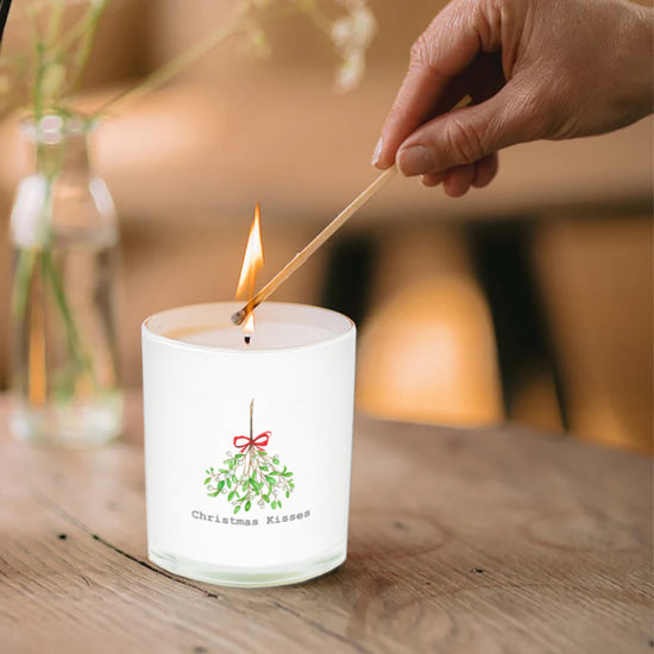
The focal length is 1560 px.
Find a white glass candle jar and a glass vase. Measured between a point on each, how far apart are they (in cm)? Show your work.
White glass candle jar: pixel (249, 442), depth ~ 55.9 cm
Glass vase: pixel (64, 294), depth ~ 75.6 cm
Offset across the image ~ 11.4 cm
Depth offset = 75.6 - 55.9 = 19.7 cm
Total distance = sqrt(offset across the image**2 + depth offset**2) = sqrt(11.4**2 + 19.7**2) = 22.8 cm
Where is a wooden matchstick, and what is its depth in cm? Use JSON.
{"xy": [315, 244], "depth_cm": 57.3}
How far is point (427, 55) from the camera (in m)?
0.65
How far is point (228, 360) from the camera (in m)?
0.55
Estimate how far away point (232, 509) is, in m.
0.56
